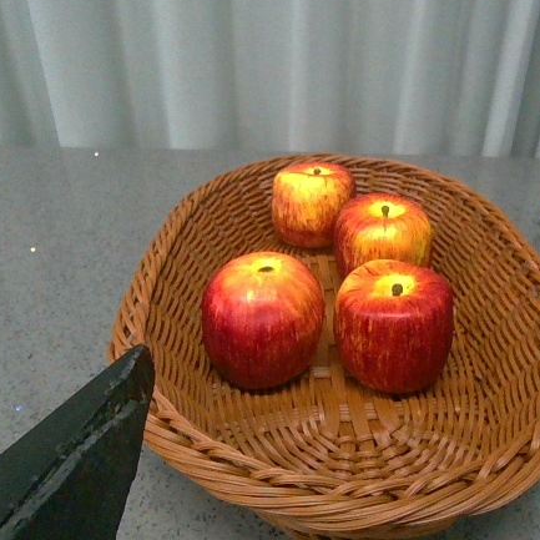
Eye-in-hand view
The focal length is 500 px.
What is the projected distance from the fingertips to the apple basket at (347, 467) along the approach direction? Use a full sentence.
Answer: Along where the gripper points, the separation between its tips and the apple basket at (347, 467) is 7.3 cm.
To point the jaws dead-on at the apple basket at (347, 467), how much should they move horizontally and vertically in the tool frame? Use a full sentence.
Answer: To center the apple basket at (347, 467) on the tool axis, the gripper moves 0.9 cm to the right and 13.6 cm down.
